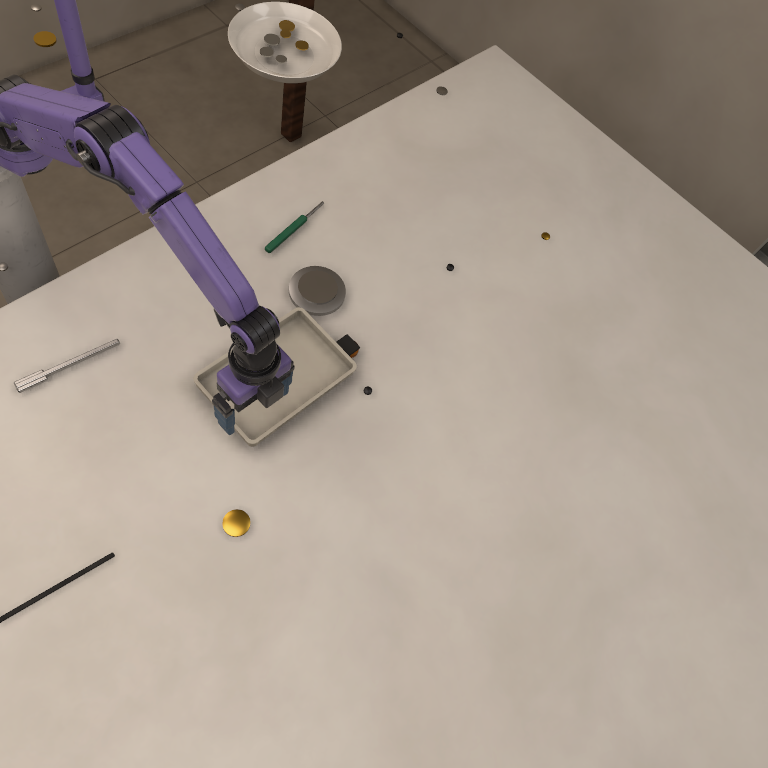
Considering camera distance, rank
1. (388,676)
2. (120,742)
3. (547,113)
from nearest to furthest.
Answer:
(120,742)
(388,676)
(547,113)

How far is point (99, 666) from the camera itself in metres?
0.981

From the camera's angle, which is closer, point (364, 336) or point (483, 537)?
point (483, 537)

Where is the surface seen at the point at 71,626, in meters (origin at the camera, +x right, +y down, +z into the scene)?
(-0.452, 0.351, 0.998)

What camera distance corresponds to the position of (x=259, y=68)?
1577 millimetres

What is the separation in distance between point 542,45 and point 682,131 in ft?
2.069

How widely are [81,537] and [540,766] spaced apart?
0.772 metres

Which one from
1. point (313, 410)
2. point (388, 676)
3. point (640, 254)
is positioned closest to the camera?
point (388, 676)

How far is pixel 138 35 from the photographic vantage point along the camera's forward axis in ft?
8.791

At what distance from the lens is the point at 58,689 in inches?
37.75

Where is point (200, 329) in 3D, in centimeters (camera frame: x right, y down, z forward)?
(-33.4, -9.9, 125.7)

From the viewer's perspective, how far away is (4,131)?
3.116ft

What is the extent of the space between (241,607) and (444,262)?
78.2 cm

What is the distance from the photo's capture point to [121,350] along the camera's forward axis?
3.969 feet

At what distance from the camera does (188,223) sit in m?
0.792

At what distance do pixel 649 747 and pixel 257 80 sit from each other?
254.3 cm

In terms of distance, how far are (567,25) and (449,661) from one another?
230.3cm

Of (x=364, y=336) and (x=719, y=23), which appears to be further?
(x=719, y=23)

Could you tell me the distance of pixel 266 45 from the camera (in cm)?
162.5

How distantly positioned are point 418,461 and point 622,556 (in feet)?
1.282

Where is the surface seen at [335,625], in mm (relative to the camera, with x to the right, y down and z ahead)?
(-75, 372, 1063)

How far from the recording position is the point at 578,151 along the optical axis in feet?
5.447

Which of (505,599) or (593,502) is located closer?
(505,599)
